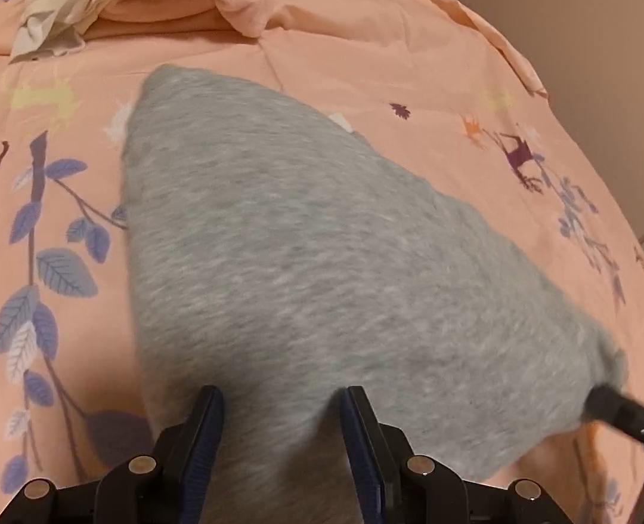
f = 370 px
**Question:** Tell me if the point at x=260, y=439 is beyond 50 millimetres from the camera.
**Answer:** yep

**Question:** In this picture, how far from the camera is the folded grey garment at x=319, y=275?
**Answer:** Roughly 127 millimetres from the viewpoint.

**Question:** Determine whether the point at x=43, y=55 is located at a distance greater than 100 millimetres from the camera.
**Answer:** yep

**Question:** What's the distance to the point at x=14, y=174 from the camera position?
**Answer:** 184 millimetres, roughly.

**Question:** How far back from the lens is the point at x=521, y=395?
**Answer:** That's 137 millimetres.

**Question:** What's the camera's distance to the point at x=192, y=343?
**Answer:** Maybe 117 millimetres.

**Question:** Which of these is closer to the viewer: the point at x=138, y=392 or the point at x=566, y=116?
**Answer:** Pretty sure it's the point at x=138, y=392.

